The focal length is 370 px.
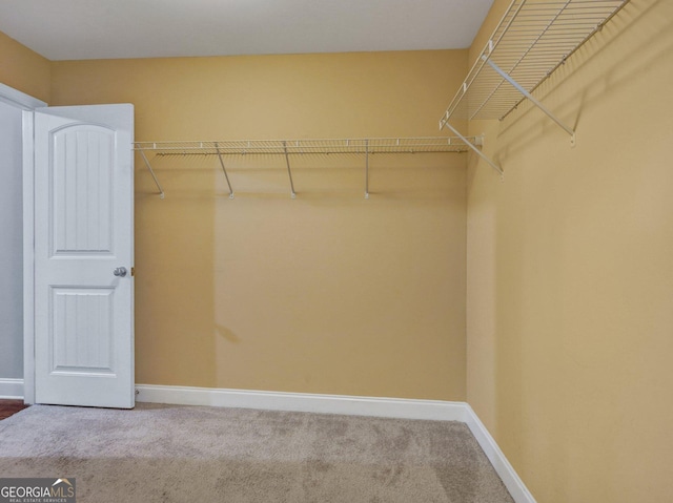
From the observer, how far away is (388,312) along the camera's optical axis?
8.00ft

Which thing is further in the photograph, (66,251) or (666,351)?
(66,251)

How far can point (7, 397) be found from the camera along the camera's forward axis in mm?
2719

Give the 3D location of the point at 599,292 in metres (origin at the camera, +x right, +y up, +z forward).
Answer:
(0.79, -0.12, 1.12)

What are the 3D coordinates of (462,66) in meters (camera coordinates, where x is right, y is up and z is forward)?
(0.81, 1.19, 2.38)

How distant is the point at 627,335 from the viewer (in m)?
1.00

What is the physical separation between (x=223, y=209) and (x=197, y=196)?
0.21 metres

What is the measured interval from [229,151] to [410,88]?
127 centimetres

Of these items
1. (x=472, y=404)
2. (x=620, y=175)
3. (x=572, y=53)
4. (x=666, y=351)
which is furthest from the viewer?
(x=472, y=404)

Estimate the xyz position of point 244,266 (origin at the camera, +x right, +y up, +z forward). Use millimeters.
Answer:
(-629, -101, 2529)

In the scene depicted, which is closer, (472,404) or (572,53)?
(572,53)

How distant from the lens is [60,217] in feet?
8.30

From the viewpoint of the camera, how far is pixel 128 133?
2.45m

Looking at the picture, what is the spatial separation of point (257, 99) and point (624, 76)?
6.77 ft

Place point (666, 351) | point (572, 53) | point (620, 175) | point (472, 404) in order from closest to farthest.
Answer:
point (666, 351) → point (620, 175) → point (572, 53) → point (472, 404)

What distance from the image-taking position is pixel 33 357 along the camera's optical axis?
2561 mm

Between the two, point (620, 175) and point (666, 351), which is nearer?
point (666, 351)

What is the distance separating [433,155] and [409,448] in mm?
1771

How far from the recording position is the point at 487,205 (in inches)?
80.4

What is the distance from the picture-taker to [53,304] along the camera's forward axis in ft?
8.35

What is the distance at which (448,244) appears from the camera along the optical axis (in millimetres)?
2402

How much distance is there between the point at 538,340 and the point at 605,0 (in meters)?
1.14

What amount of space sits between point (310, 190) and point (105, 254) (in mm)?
1455
